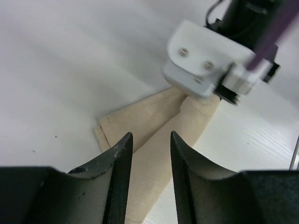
how far forward along the gripper's axis is the napkin @ (149, 161) relative to the finger tips
I need it in centimetres. Tell me briefly.
About 2.1cm.
